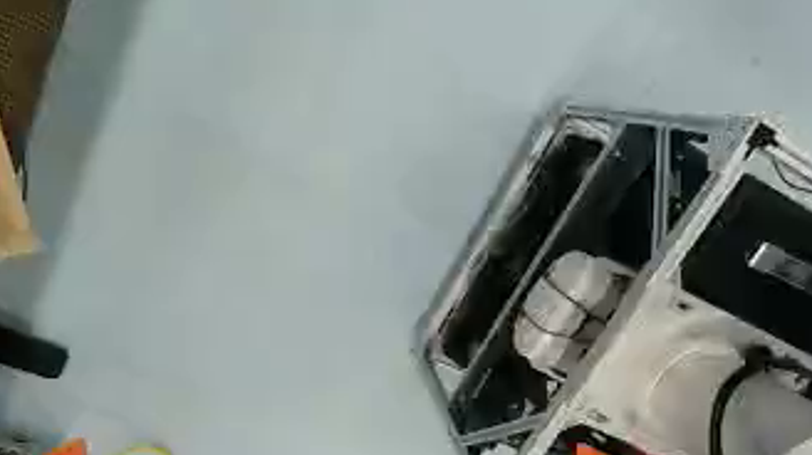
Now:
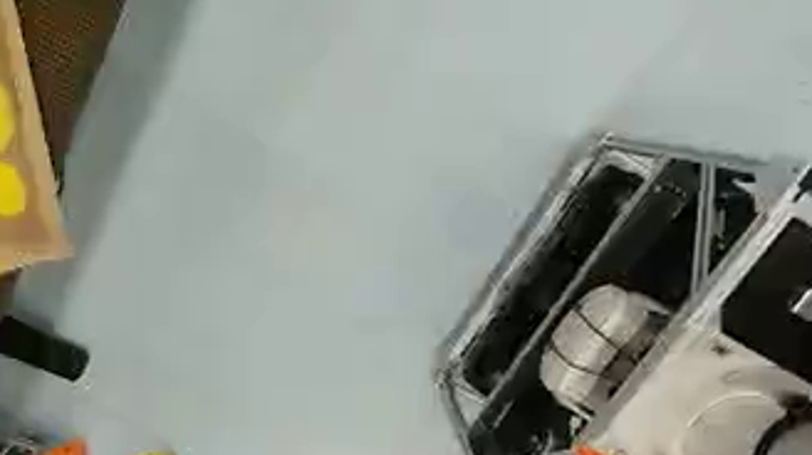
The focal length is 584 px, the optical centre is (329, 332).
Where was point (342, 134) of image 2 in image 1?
[306, 116]
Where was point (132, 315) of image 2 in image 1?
[107, 310]
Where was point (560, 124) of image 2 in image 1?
[519, 97]
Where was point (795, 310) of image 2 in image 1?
[752, 264]
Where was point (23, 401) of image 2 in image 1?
[5, 403]
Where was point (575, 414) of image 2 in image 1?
[550, 377]
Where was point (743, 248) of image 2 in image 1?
[699, 206]
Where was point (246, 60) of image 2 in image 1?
[204, 46]
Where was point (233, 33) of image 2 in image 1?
[189, 19]
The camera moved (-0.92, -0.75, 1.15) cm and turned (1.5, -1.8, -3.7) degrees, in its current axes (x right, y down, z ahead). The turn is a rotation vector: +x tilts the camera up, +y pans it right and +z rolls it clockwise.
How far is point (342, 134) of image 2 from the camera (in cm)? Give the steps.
Same point in image 1: (306, 116)
Lens distortion: small
Without the rotation = (306, 116) rotated by (-1.5, 1.8, 3.7) degrees = (338, 133)
Parallax in x = 338 - 342 = -4 px, too small to triangulate
Depth ~ 105.3 cm
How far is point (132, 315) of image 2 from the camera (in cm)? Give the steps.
Same point in image 1: (107, 310)
Lens distortion: small
Without the rotation = (107, 310) rotated by (-1.5, 1.8, 3.7) degrees = (129, 312)
Parallax in x = 129 - 132 = -3 px, too small to triangulate
Depth ~ 116.3 cm
